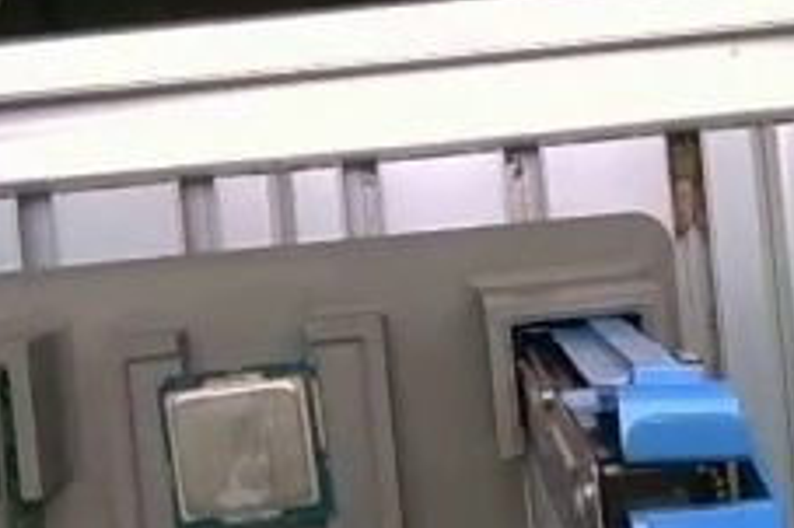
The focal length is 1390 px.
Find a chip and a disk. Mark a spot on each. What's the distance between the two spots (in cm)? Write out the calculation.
Chip: pixel (239, 452), depth ~ 31.7 cm
Disk: pixel (655, 498), depth ~ 18.4 cm
Gap across the image ~ 8.3 cm
Depth gap = 31.7 - 18.4 = 13.3 cm
Straight-line distance = sqrt(gap across the image**2 + depth gap**2) = sqrt(8.3**2 + 13.3**2) = 15.7 cm
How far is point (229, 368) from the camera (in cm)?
32.4
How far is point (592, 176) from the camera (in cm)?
33.9
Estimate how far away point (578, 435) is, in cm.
20.6
